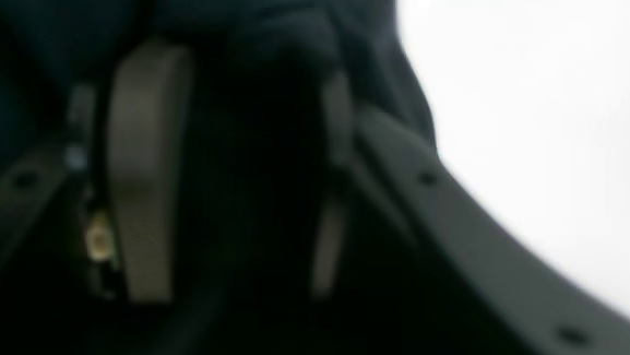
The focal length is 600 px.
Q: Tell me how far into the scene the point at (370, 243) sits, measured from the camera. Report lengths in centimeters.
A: 8.5
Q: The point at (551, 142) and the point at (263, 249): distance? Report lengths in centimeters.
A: 6.2
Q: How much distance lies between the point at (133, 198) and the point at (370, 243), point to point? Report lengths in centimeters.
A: 3.5
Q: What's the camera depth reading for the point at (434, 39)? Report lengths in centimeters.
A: 12.8
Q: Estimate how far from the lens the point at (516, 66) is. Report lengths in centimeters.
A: 12.6
